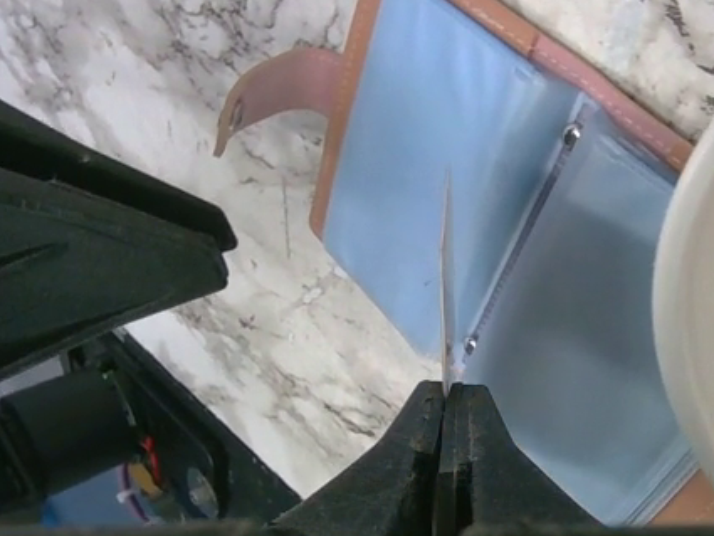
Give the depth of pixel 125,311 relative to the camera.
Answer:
19.1 centimeters.
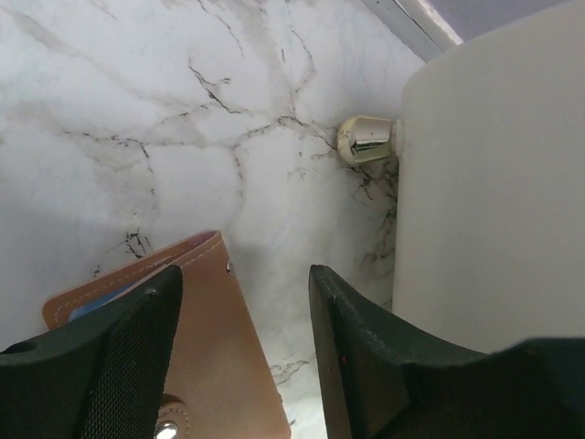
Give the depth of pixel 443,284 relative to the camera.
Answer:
15.2 centimeters.
